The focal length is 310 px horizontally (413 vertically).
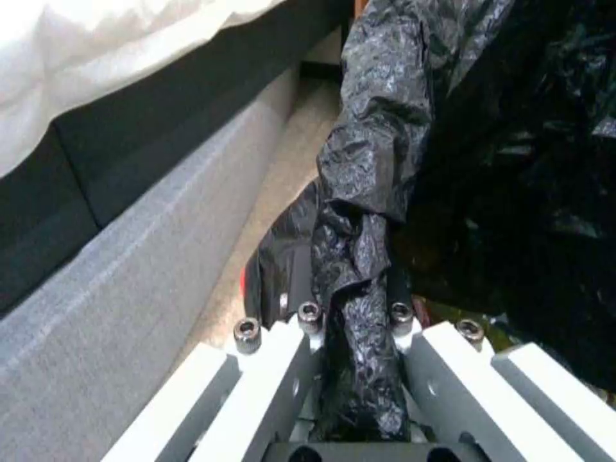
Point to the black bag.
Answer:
[366,256]

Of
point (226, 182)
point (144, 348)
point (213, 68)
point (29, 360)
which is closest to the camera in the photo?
point (29, 360)

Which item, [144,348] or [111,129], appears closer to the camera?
[111,129]

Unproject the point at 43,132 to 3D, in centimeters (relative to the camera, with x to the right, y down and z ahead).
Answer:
(-22.1, -6.4, 26.0)

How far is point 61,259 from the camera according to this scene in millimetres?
321

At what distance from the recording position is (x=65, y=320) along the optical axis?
0.304m

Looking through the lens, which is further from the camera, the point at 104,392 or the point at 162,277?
the point at 162,277

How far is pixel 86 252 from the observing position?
339mm

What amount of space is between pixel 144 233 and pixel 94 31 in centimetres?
17.9

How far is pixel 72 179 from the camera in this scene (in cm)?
31.7

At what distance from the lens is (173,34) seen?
334mm

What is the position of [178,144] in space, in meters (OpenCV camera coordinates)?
(-0.184, -0.094, 0.437)

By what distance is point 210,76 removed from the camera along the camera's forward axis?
0.462 meters

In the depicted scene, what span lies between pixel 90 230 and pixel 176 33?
0.188m

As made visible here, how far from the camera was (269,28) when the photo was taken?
0.573 m

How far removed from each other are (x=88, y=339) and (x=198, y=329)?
183mm

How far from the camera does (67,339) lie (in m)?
0.309

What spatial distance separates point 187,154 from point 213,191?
64 mm
